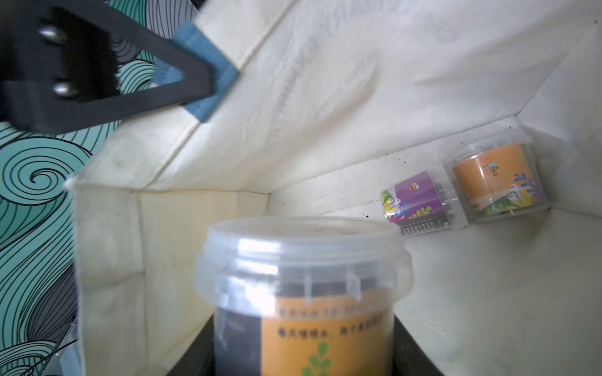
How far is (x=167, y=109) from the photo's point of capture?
130mm

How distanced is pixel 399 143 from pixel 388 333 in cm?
21.7

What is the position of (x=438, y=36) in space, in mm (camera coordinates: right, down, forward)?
(78, -83, 126)

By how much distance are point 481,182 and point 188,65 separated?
0.831 feet

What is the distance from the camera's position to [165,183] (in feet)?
0.500

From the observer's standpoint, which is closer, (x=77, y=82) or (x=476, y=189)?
(x=77, y=82)

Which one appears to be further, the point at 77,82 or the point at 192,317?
the point at 77,82

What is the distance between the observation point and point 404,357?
7.1 centimetres

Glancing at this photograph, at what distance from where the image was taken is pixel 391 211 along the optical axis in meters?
0.232

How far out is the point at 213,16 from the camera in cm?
11.5

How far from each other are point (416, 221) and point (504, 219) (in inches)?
3.47

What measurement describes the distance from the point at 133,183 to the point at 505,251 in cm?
32.4

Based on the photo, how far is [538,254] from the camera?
0.199m

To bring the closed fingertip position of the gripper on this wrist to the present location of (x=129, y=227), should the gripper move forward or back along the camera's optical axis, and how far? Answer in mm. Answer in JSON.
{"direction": "forward", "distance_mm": 40}

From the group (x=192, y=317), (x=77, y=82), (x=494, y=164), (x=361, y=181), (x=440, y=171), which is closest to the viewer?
(x=192, y=317)

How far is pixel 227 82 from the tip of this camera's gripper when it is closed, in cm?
12.3

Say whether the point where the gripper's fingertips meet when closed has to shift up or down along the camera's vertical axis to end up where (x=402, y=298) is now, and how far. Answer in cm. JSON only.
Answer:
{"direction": "down", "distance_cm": 5.9}

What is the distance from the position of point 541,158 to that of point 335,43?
0.240 m

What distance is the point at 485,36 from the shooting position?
0.400 ft

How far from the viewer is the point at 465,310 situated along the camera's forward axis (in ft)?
0.673

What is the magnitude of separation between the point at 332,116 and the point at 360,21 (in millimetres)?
70

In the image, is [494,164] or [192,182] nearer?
[192,182]

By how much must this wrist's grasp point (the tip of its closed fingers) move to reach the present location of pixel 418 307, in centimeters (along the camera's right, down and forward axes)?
(11.7, 6.8, 12.6)

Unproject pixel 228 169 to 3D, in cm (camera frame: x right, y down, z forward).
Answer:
(-6.7, -1.3, 18.3)

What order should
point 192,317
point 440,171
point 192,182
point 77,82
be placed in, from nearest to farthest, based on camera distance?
point 192,317 < point 77,82 < point 192,182 < point 440,171

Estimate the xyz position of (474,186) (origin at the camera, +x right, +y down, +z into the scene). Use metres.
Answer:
(0.164, 0.001, 0.207)

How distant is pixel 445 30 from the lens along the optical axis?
0.121m
